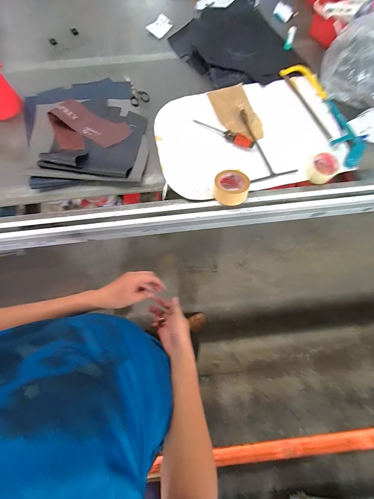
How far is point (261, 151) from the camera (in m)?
0.733
